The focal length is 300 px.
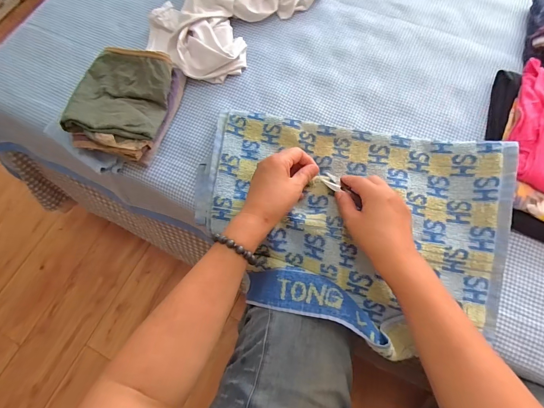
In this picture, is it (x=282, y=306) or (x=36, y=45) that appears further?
(x=36, y=45)

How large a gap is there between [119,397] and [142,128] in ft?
1.04

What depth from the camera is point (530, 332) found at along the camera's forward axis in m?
0.37

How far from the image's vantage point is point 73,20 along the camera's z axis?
53.7 centimetres

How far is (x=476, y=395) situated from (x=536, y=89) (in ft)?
1.35

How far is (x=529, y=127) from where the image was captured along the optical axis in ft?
1.29

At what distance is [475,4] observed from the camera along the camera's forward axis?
53.0 cm

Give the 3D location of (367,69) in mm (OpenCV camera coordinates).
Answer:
(161, -227, 501)

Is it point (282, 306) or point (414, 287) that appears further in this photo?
point (282, 306)

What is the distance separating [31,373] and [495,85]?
1.26 metres

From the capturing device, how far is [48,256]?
2.983ft

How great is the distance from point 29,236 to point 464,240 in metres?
1.14

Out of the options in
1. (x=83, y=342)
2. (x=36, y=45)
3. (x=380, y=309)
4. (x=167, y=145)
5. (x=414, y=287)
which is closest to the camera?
(x=414, y=287)

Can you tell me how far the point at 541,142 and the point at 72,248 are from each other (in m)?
1.13

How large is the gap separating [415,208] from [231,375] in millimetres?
335

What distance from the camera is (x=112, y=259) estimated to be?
3.013 ft

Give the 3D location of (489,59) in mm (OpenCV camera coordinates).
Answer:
(360, -239, 492)

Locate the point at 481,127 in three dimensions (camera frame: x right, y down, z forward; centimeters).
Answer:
(32.4, -11.7, 45.8)

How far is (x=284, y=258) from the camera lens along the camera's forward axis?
16.02 inches

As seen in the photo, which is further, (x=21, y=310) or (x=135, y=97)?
(x=21, y=310)

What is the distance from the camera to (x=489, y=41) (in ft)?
1.65

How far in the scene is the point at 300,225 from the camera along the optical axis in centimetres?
39.2

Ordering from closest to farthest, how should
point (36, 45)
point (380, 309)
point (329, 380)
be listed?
1. point (329, 380)
2. point (380, 309)
3. point (36, 45)
